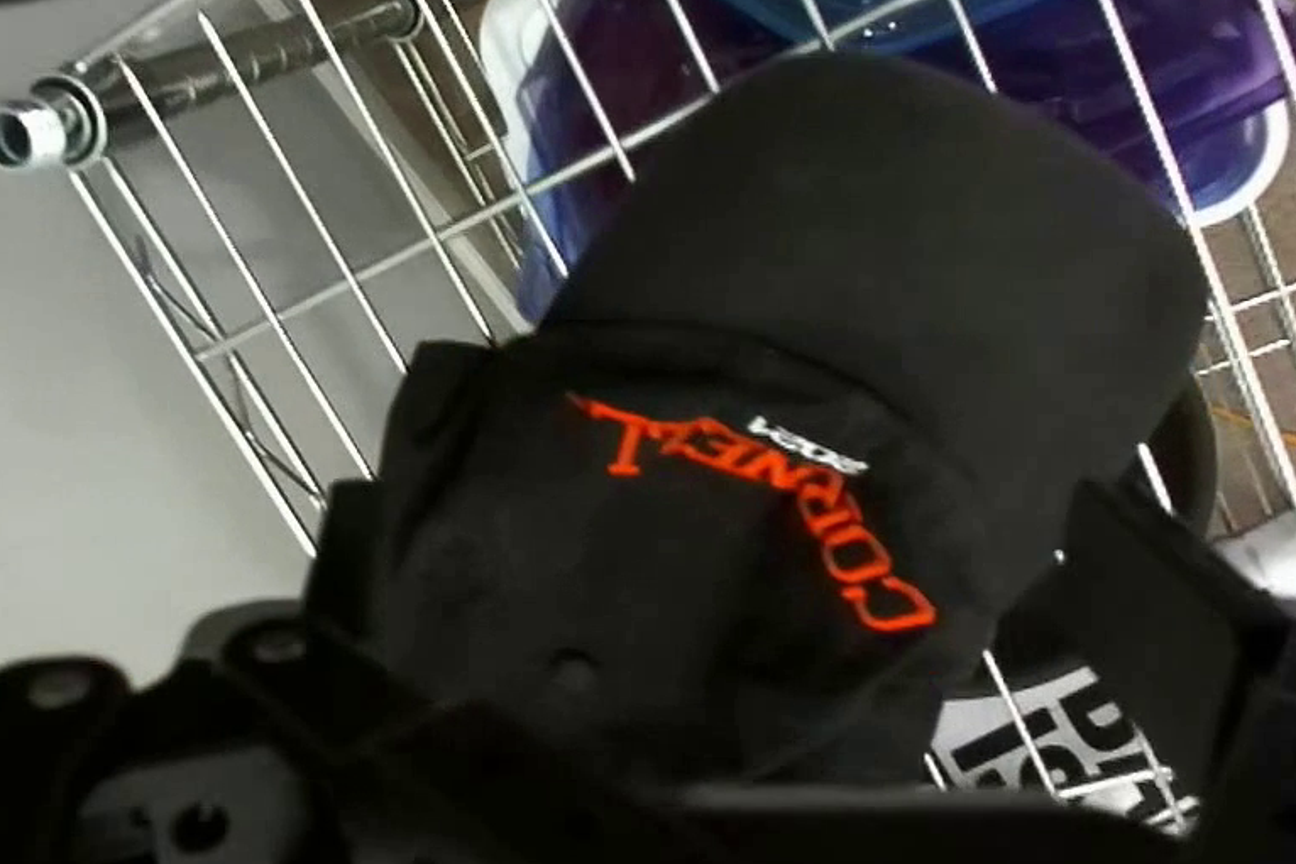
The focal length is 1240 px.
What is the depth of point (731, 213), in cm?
30.0
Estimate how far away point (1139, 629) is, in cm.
14.2
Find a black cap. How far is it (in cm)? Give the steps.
Position in the image: (765, 388)
Edges: (564, 285), (1016, 600)
Span in the image = sqrt((1016 - 564)^2 + (600 - 285)^2) = 551 px
True span ≈ 14.3 cm
Distance from the camera = focal length * true span / span in the image = 1240 * 14.3 / 551 = 32.2 cm
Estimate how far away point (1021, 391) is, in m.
0.29
